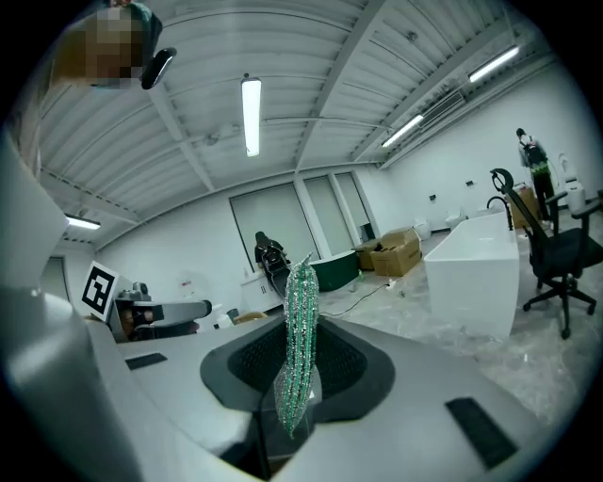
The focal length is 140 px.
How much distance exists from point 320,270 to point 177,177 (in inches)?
122.84

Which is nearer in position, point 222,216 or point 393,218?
point 222,216

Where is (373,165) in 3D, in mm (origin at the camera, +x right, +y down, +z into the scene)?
(2351, -2649, 4042)

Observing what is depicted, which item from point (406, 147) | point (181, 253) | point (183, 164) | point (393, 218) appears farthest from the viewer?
point (393, 218)

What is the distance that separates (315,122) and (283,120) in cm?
57.6

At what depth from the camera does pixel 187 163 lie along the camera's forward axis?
171.2cm

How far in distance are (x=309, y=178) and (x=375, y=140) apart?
6.173 feet

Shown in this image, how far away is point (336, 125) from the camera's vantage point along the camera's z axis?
7.275ft

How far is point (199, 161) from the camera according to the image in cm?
178.3

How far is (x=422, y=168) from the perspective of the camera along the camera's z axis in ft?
10.050

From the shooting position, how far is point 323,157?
3272 millimetres

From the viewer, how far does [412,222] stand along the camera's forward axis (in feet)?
13.101

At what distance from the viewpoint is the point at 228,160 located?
7.157ft

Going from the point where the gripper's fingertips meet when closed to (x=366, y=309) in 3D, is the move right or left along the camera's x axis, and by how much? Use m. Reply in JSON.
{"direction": "right", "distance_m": 0.821}

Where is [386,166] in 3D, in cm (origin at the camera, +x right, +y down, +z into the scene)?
(275.3, -258.6, 388.5)

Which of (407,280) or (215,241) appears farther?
(215,241)

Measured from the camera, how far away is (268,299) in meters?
2.386

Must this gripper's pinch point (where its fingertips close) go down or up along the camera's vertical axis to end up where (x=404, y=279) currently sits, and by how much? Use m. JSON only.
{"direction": "down", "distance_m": 0.474}

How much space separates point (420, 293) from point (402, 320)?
52.7 cm

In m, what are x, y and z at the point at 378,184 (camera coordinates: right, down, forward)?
(2.399, -1.909, 3.984)

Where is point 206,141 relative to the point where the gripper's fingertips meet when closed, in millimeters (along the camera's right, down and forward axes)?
(-1148, -1307, 1190)

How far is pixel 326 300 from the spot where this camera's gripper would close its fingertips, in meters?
2.447

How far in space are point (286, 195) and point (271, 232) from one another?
97.0 cm

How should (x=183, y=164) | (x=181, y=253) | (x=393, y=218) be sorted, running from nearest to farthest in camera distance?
1. (x=183, y=164)
2. (x=181, y=253)
3. (x=393, y=218)

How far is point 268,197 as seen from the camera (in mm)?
3167

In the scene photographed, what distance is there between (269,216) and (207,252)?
1.537 metres
